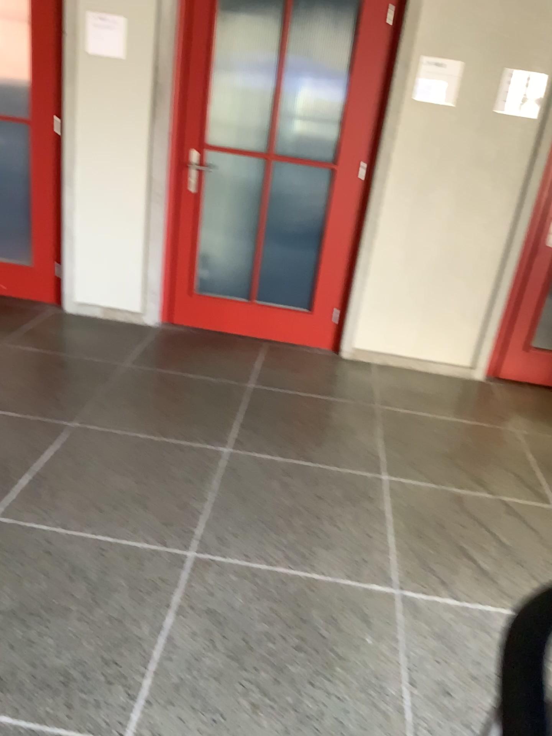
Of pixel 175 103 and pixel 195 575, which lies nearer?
pixel 195 575

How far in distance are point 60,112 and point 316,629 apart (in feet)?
10.3

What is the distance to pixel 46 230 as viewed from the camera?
3.84 m

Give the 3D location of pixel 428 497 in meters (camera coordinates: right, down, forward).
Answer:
(0.63, 0.55, 2.57)

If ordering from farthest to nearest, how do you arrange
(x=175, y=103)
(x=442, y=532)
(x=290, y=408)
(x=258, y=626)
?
(x=175, y=103), (x=290, y=408), (x=442, y=532), (x=258, y=626)

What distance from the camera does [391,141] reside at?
3357mm

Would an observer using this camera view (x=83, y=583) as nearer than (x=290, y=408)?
Yes

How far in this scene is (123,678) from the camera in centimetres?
160

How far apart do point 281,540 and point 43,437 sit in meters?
1.12

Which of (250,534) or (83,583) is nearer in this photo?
(83,583)

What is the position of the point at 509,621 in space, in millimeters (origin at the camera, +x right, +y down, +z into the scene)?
(735, 809, 1958)

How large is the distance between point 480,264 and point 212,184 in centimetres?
198

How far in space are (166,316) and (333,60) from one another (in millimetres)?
1764

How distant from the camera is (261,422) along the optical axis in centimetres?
297

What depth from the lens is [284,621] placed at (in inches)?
73.1

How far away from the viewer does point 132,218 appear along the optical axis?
3.71 metres

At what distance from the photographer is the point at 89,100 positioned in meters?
3.47

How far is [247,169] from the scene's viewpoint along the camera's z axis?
4.20 m

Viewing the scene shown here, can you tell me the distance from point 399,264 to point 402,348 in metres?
0.52

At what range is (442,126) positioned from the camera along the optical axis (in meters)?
3.31

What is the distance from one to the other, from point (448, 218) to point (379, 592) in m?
2.25

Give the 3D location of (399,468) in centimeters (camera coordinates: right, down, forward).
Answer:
(54, 46, 275)

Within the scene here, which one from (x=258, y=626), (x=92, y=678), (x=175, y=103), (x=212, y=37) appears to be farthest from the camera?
(x=212, y=37)
